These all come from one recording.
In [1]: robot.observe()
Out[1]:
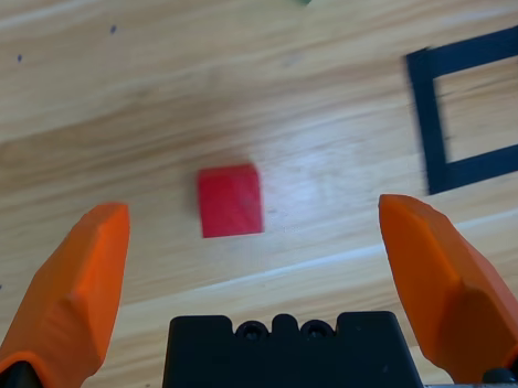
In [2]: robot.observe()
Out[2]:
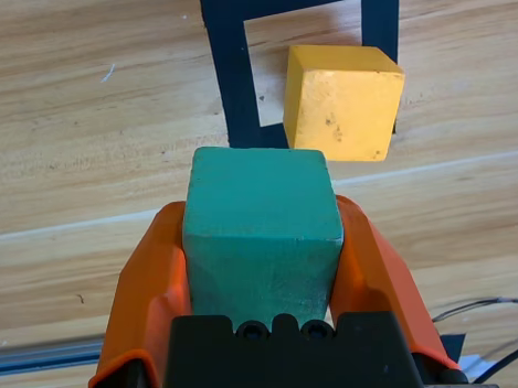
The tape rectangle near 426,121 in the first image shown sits 31.9cm from the camera.
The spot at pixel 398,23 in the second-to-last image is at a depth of 30.4cm.
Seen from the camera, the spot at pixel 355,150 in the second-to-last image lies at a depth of 31.8cm.
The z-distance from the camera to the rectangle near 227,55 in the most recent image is 23.9cm.
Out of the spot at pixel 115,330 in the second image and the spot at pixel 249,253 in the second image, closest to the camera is the spot at pixel 115,330 in the second image.
